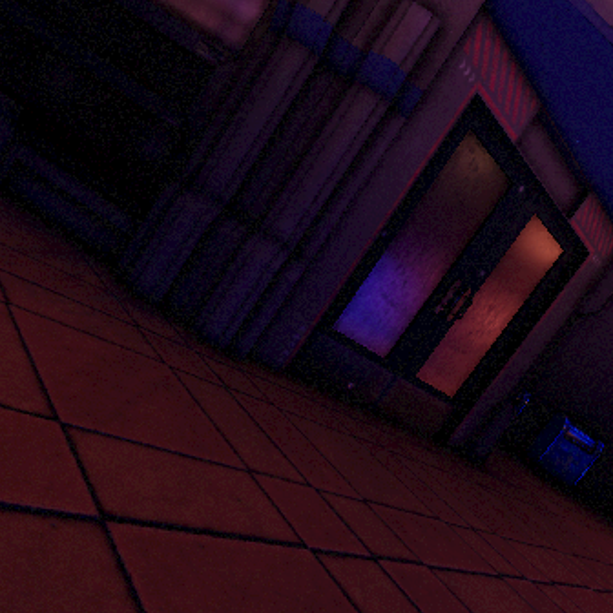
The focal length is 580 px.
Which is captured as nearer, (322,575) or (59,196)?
(322,575)

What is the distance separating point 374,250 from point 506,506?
281cm

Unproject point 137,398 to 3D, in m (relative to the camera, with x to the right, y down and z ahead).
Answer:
(-0.70, 0.39, 2.34)

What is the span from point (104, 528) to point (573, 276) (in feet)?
20.3

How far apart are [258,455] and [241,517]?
669 mm

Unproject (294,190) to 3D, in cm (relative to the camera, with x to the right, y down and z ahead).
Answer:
(-10, -79, 416)

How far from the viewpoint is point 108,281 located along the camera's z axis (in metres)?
3.88

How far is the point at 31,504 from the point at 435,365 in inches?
203

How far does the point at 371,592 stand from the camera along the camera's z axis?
207 cm

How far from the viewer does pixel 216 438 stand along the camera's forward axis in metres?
2.48

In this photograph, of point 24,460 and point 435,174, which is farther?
point 435,174

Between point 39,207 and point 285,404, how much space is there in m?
2.50

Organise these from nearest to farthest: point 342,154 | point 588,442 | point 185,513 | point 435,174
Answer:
point 185,513
point 342,154
point 435,174
point 588,442

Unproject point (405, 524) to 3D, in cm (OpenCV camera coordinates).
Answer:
(51, 116, 308)

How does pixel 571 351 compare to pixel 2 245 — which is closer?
pixel 2 245

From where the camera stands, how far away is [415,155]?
451 centimetres

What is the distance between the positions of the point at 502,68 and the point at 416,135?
0.86m

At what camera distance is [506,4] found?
4115 millimetres

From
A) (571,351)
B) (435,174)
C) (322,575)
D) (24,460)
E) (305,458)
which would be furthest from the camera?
(571,351)

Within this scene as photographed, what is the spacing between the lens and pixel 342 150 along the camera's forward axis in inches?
163

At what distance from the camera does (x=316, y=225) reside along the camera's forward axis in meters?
4.28

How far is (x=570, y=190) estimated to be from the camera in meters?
5.94

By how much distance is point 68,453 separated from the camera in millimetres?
1628
